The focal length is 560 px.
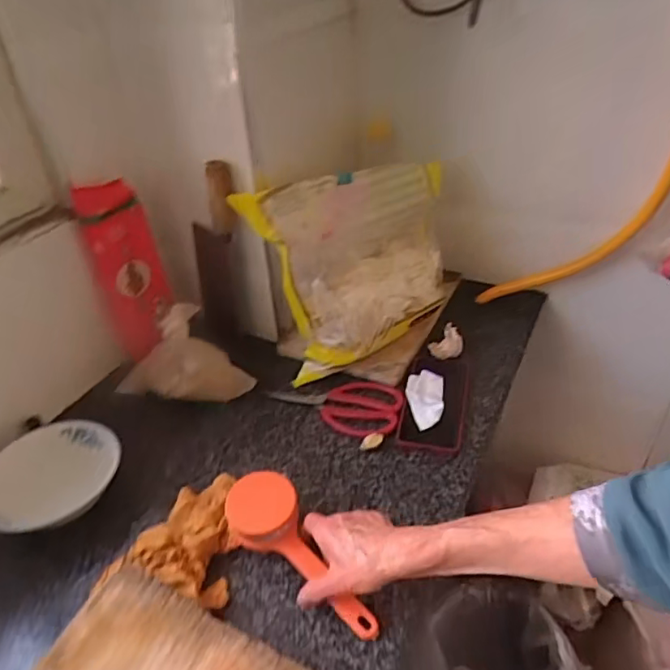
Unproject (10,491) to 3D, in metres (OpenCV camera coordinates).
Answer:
(-0.353, 0.170, 0.613)

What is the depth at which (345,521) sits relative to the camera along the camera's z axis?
1.719ft

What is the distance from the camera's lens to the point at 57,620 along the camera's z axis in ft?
1.78

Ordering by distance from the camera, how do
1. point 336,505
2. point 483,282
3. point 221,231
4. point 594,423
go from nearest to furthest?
point 336,505, point 221,231, point 483,282, point 594,423

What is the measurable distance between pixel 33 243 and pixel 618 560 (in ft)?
2.28

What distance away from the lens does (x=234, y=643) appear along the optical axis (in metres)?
0.47

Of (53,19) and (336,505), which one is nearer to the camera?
(336,505)

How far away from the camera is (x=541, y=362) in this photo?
43.09 inches

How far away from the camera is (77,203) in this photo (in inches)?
28.69

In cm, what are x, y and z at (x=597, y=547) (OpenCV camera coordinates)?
(18.8, 15.2, 40.3)

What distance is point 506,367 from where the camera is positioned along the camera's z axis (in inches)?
30.73

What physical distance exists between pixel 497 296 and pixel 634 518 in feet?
1.86

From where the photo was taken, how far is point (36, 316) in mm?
708

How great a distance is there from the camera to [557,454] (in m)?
1.20

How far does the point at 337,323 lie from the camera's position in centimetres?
74.9

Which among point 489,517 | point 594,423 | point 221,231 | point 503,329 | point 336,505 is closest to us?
point 489,517

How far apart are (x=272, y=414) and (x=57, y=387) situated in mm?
292

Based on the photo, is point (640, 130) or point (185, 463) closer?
point (185, 463)

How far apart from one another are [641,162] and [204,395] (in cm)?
72.4

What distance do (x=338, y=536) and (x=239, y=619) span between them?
131mm

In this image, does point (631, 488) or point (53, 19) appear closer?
point (631, 488)

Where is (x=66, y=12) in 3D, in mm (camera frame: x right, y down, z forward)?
(-384, -460, 804)

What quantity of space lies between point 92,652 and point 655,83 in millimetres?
921
